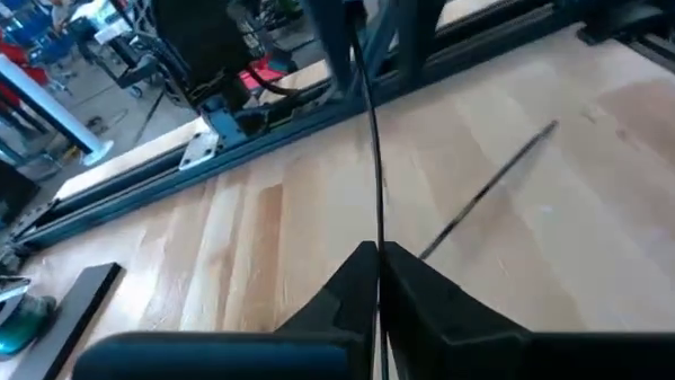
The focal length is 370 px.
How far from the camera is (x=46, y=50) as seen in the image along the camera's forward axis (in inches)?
144.48

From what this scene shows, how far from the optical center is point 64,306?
0.36 metres

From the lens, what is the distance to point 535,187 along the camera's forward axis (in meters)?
0.23

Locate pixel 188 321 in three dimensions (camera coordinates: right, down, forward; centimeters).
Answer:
(-11.7, 10.4, 28.9)

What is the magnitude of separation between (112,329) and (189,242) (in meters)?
0.10

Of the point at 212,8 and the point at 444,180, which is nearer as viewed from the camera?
the point at 444,180

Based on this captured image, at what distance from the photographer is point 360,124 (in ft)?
1.22

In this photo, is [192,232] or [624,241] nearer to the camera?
[624,241]

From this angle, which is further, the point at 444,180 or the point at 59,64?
the point at 59,64

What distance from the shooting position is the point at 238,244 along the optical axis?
0.33 meters

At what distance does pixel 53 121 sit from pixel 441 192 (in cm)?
371.5

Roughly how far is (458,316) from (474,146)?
24.5cm

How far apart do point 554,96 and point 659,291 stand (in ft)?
0.56

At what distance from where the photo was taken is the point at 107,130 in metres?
3.42

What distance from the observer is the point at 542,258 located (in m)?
0.20

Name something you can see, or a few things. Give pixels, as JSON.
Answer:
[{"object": "thin black zip tie", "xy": [378, 169]}]

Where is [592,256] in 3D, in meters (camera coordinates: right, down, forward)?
(0.137, 0.036, 0.191)

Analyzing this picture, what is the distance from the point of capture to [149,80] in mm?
3615
